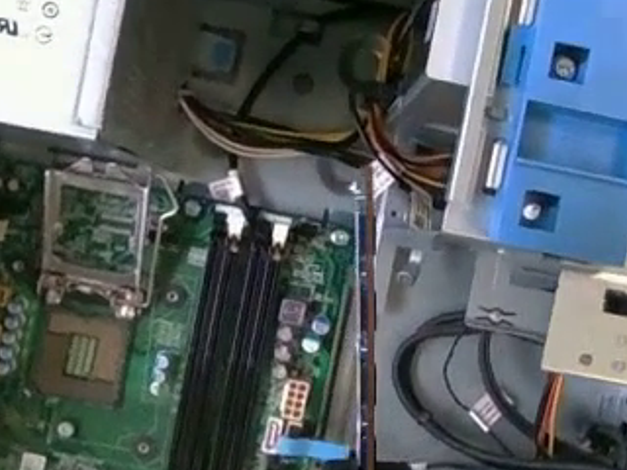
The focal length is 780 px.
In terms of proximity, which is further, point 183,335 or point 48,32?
point 183,335

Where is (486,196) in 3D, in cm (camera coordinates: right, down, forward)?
(5.1, -1.1, 22.9)

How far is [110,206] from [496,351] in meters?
0.201

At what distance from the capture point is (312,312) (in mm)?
372

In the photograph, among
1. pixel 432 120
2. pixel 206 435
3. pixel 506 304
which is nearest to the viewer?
pixel 432 120

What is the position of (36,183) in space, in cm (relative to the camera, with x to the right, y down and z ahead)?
(-13.2, -2.5, 36.9)

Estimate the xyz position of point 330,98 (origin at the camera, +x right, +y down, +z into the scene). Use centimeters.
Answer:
(0.8, -6.7, 38.2)

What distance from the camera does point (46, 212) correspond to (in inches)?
13.89

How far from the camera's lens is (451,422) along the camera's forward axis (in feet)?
1.280

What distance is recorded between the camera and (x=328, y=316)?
373 millimetres

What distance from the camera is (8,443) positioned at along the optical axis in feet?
1.215

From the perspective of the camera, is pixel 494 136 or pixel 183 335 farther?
pixel 183 335

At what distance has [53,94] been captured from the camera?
0.749ft

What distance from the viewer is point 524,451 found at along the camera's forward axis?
383 mm

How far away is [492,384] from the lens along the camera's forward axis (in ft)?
1.168

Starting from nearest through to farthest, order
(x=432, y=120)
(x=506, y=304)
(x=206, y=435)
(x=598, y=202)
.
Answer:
(x=598, y=202), (x=432, y=120), (x=506, y=304), (x=206, y=435)

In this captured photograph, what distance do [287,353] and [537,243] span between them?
0.168 metres

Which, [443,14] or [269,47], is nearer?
[443,14]

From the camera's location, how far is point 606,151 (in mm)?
228

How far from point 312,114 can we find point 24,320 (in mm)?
170

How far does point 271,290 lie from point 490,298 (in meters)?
0.102

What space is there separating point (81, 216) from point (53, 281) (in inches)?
1.30

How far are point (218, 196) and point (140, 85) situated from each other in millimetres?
116
